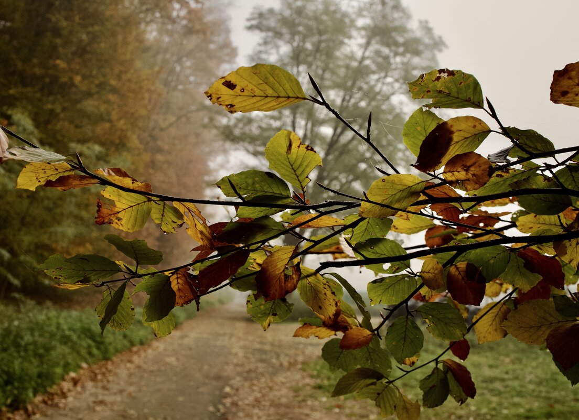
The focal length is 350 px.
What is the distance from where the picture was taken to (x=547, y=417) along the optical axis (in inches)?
150

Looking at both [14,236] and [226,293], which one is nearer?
[14,236]

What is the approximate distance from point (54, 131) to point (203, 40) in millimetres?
7499

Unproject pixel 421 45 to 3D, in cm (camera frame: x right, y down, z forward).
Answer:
(438, -545, 1166)

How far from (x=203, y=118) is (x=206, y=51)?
2844 millimetres

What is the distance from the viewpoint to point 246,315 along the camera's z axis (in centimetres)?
1395

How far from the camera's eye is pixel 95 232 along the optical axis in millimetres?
7043

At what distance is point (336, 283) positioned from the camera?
45 centimetres

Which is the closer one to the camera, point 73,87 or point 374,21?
point 73,87

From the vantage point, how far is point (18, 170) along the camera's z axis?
4.81 meters

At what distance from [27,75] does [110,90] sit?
4.54ft

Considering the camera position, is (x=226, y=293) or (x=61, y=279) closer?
(x=61, y=279)

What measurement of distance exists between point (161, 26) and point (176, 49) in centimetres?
104

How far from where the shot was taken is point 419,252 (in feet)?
1.24

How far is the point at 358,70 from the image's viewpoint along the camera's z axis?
39.7ft

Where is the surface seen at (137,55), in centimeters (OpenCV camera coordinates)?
(-374, -381, 867)

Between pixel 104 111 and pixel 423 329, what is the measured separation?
948 centimetres

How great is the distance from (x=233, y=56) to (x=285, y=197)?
1799cm

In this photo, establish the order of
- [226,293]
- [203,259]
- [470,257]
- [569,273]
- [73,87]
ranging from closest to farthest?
[203,259]
[470,257]
[569,273]
[73,87]
[226,293]

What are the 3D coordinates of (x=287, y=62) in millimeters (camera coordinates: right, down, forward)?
(-66, -5261, 12578)

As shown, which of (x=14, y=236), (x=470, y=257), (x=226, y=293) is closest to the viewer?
(x=470, y=257)

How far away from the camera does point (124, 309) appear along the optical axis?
428 millimetres

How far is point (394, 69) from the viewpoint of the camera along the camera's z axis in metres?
11.7
